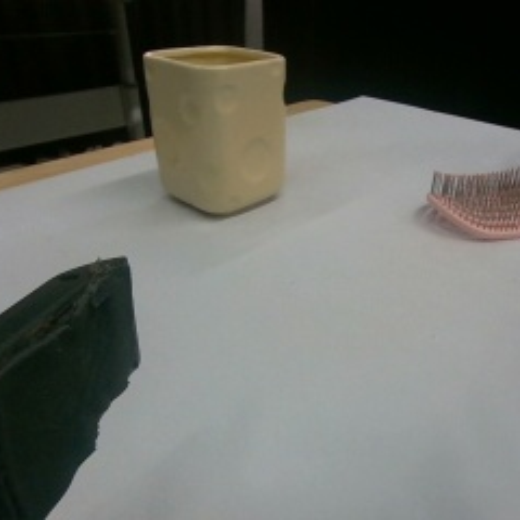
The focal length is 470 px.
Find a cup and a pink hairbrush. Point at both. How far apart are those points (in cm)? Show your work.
Cup: at (215, 83), depth ≈ 30.4 cm
Pink hairbrush: at (512, 202), depth ≈ 37.7 cm
Gap in the image plane ≈ 23.2 cm
Depth gap = 37.7 - 30.4 = 7.3 cm
Distance = √(gap in the image plane² + depth gap²) = √(23.2² + 7.3²) = 24.3 cm
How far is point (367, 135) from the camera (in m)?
0.558
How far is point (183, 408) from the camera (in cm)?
20.6
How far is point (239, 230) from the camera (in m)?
0.347
